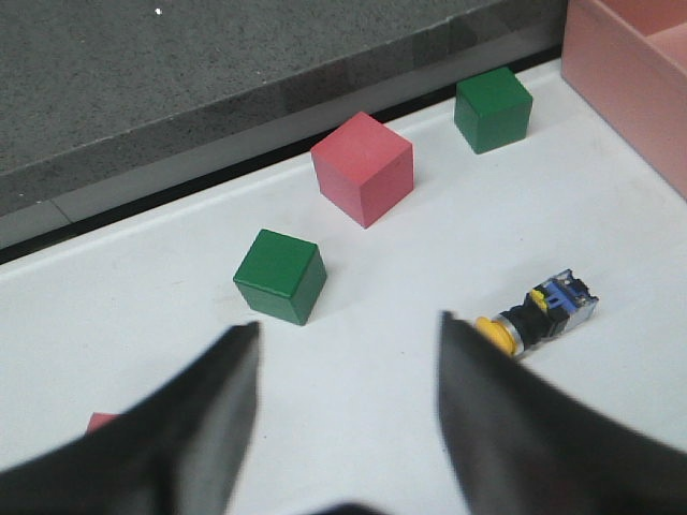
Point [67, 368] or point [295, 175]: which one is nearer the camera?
Point [67, 368] is nearer the lens.
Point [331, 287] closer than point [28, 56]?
yes
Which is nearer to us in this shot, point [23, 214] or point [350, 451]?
The nearer one is point [350, 451].
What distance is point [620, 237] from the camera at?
It's roughly 40.9 centimeters from the lens.
